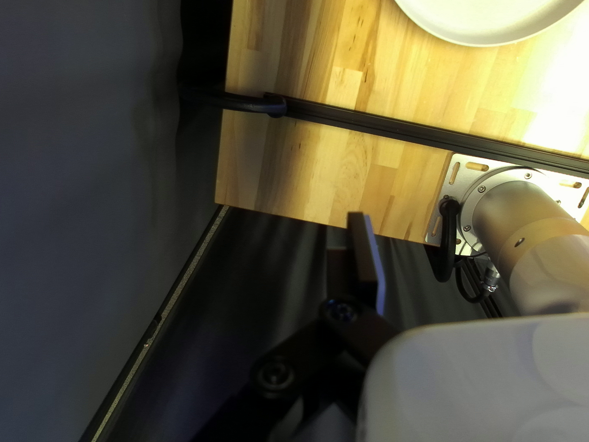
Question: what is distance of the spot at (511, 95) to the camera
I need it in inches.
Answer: 19.4

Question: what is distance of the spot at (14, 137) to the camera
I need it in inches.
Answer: 13.8

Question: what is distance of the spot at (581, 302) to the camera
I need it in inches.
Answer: 12.5

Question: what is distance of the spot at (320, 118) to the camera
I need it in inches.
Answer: 20.4

